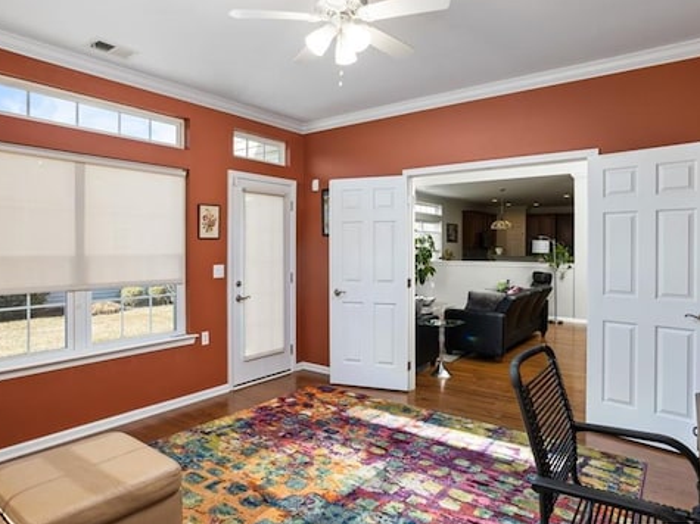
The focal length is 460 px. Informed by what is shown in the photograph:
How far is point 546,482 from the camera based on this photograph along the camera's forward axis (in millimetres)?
1444

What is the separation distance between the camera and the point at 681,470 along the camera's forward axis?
2959 millimetres

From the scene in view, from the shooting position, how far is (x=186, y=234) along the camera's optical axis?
13.6 feet

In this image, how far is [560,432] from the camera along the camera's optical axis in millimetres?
1752

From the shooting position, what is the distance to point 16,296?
3099mm

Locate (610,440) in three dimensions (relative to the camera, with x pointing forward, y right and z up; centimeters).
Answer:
(340, 189, -131)

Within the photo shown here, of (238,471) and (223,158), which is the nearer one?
(238,471)

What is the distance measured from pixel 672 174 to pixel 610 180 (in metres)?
0.37

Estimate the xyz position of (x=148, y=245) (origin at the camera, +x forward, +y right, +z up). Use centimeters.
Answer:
(383, -171, 14)

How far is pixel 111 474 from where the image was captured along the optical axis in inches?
73.4

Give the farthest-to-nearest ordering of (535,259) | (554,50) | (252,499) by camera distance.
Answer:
1. (535,259)
2. (554,50)
3. (252,499)

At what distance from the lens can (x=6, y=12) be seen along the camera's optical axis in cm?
273

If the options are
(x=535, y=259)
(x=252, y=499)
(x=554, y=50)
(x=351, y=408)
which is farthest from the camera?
(x=535, y=259)

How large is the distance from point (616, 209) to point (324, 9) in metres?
2.52

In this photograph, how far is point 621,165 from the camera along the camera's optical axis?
346 centimetres

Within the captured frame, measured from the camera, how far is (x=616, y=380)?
349 centimetres

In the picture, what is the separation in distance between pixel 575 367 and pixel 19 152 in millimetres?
5873

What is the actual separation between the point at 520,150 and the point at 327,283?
2.39 meters

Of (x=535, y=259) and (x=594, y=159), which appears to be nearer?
(x=594, y=159)

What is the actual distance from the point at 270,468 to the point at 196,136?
2962 millimetres

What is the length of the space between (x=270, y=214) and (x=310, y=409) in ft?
7.10

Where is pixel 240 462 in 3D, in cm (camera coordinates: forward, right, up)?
(292, -71, -131)
